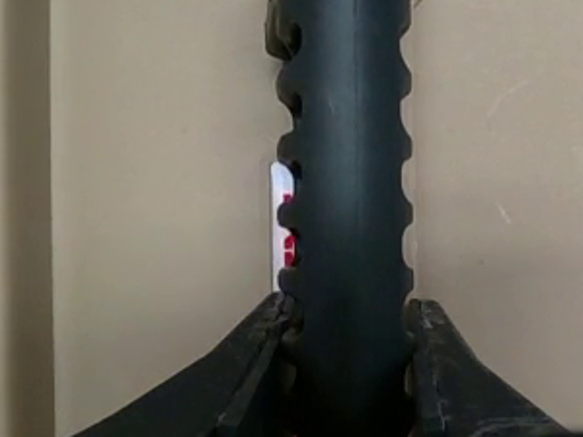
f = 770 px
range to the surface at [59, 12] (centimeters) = 18.3
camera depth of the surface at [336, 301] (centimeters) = 11.2
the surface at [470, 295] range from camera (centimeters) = 15.5
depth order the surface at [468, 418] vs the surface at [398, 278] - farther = surface at [398, 278]
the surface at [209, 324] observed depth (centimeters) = 17.4
